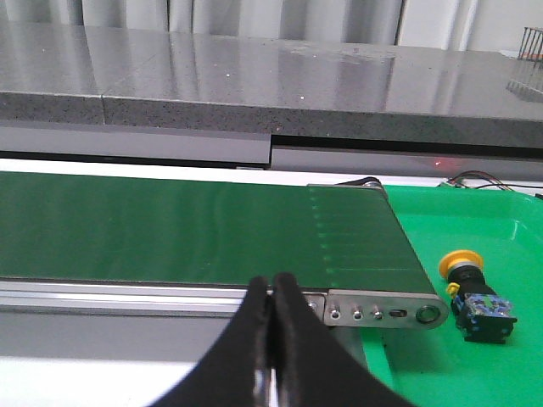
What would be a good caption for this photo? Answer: A dark green conveyor belt with a metal side rail sits in front of a speckled grey stone counter.
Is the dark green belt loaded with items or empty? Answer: Empty
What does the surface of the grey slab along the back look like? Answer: It is speckled like granite, with a glossy, reflective top.
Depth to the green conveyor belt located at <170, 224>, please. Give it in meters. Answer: 0.334 m
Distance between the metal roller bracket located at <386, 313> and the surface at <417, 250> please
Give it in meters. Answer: 0.182 m
